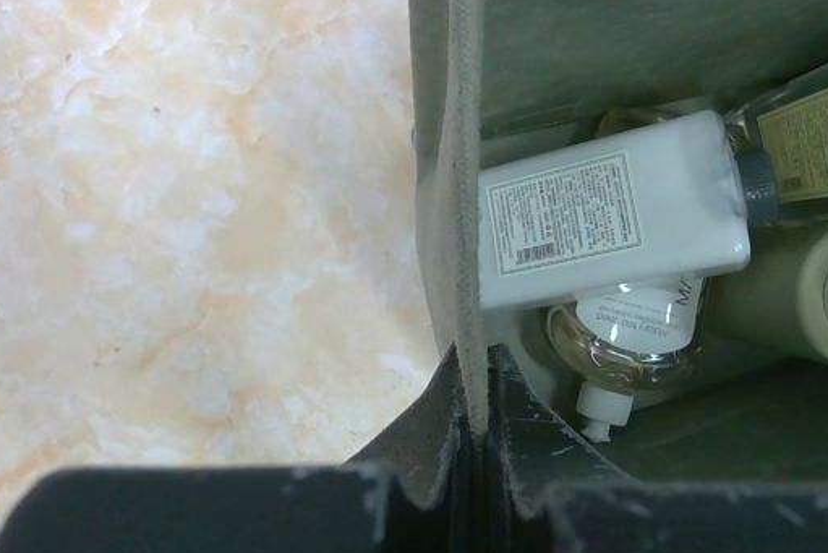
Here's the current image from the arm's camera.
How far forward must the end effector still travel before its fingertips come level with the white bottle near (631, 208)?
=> 13.6 cm in the pointing direction.
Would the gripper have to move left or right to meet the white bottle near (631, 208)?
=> Right, as far as I can tell.
